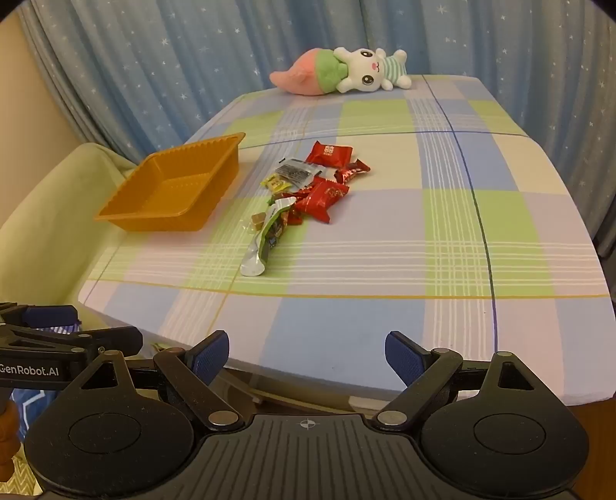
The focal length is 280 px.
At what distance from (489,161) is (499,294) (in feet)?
0.81

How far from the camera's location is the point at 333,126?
0.53 metres

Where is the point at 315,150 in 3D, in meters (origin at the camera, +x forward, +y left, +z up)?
(0.437, -0.014, 0.185)

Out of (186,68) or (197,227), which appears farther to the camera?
(186,68)

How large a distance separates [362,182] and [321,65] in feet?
1.37

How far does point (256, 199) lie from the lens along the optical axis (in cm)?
43.7

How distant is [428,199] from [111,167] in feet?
4.75

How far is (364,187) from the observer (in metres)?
0.39

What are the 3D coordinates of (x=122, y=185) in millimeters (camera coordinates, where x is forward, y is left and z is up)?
(492, 385, 168)

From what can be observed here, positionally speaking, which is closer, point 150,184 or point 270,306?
point 270,306

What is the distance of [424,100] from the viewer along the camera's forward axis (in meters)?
0.54

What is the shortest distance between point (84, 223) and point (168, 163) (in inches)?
35.73

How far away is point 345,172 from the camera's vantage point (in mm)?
399

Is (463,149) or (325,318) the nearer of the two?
(325,318)

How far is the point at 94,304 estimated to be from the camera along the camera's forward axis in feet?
1.27

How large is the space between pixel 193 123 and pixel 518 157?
118.4 cm

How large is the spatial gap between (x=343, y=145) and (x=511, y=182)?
0.949 feet

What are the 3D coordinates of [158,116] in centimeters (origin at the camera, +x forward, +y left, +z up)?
(107.7, 69.5, 69.8)

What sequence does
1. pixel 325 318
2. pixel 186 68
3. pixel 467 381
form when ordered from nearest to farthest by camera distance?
pixel 467 381
pixel 325 318
pixel 186 68

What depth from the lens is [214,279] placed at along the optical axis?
352 millimetres

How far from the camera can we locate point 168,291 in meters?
0.36

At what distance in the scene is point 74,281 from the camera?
1.02m

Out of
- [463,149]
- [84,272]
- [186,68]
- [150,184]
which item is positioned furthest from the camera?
[84,272]
